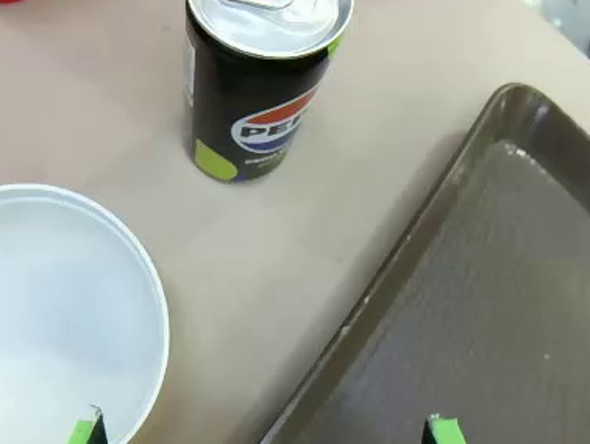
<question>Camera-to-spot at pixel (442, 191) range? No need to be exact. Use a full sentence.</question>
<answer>The spot at pixel (442, 191) lies at roughly 26 cm from the camera.</answer>
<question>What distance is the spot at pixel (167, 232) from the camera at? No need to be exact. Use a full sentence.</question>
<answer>In this image, the depth of the spot at pixel (167, 232) is roughly 26 cm.</answer>
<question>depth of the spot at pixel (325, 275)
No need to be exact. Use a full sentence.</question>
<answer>The range from the camera to the spot at pixel (325, 275) is 26 cm.</answer>
